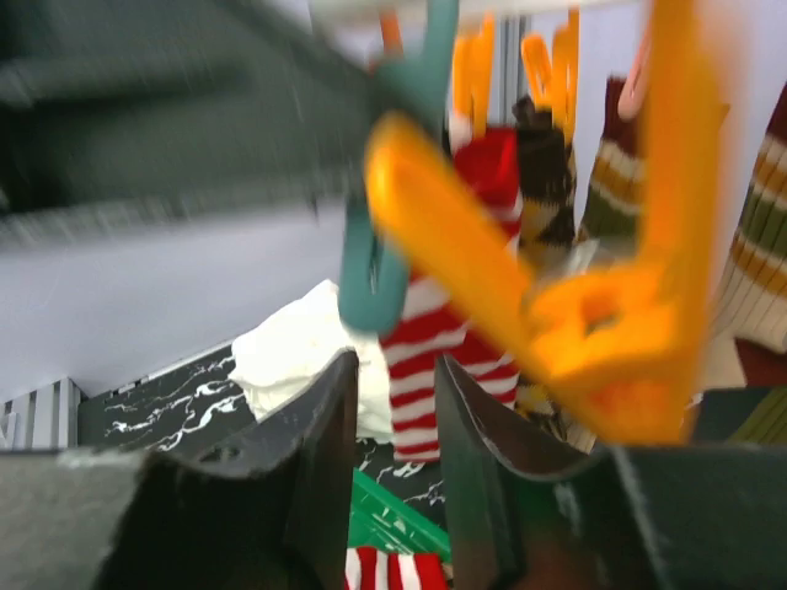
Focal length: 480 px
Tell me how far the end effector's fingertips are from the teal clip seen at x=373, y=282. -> 5.5 cm
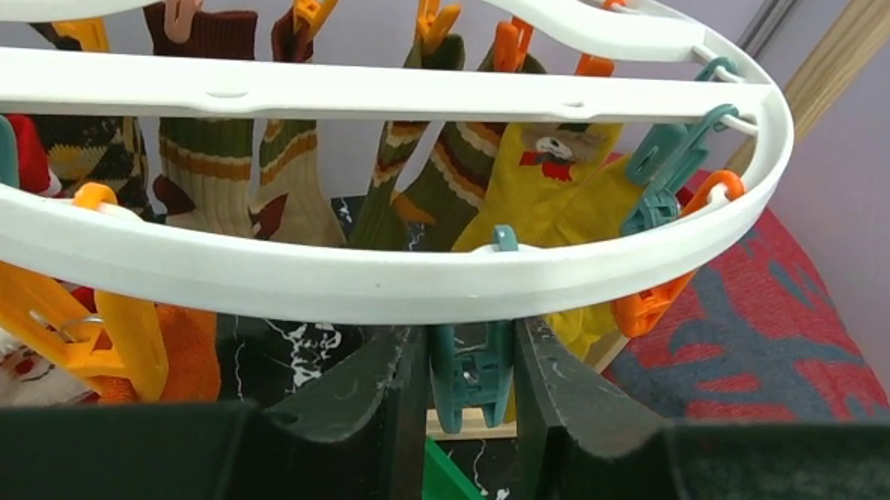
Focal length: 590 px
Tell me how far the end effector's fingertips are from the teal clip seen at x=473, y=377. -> 1.7 cm
